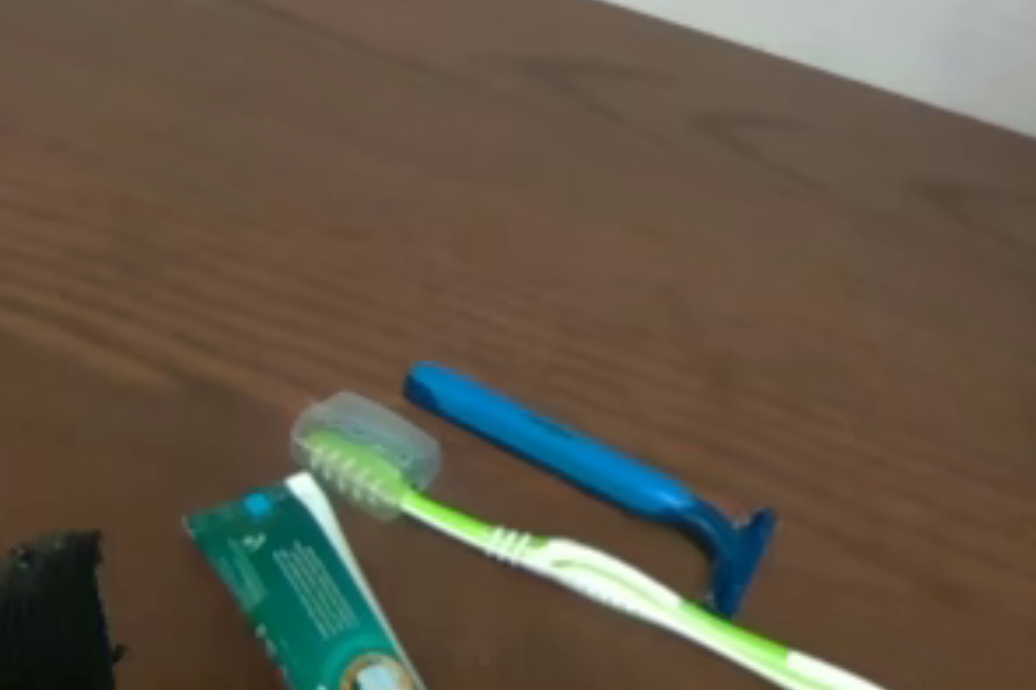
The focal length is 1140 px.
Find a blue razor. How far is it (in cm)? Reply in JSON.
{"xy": [453, 394], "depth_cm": 32.8}
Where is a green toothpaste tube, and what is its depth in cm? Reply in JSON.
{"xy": [274, 544], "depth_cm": 27.0}
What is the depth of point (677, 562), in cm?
31.3
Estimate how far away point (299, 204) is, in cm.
39.7
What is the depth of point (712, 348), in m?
0.40
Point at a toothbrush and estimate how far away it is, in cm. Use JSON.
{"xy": [358, 474], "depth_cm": 29.3}
